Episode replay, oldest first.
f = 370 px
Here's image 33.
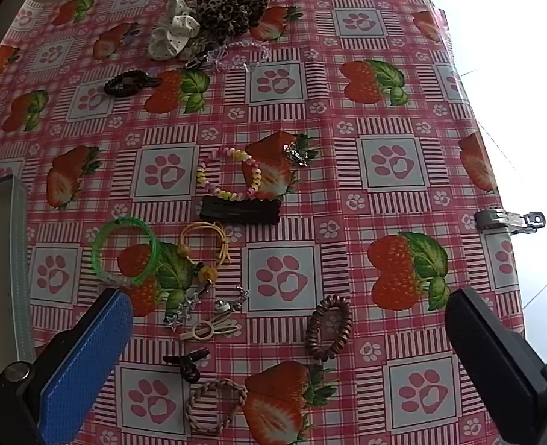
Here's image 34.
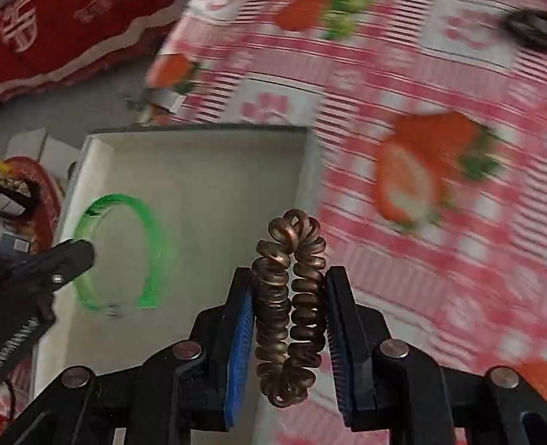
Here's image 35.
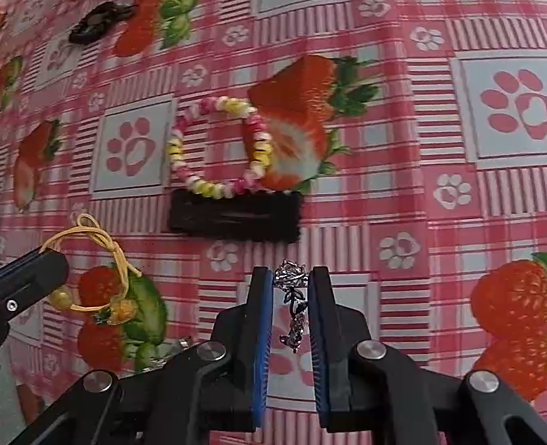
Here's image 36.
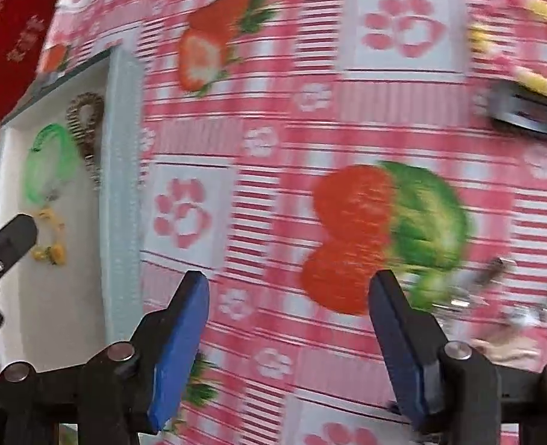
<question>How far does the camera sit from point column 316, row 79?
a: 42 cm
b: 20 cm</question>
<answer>b: 20 cm</answer>
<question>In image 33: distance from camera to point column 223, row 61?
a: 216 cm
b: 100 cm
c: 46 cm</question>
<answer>c: 46 cm</answer>
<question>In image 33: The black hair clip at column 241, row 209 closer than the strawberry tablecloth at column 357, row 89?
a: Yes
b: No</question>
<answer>a: Yes</answer>
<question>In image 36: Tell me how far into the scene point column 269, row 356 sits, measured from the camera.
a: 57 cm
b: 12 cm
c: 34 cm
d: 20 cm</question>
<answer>d: 20 cm</answer>
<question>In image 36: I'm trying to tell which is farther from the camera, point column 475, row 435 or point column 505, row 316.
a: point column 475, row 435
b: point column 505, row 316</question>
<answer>b: point column 505, row 316</answer>
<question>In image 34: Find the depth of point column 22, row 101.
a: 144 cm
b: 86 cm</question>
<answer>a: 144 cm</answer>
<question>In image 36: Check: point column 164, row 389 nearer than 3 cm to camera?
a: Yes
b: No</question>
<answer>b: No</answer>
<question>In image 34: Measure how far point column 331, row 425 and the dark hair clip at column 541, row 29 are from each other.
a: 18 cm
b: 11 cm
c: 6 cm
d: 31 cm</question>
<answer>d: 31 cm</answer>
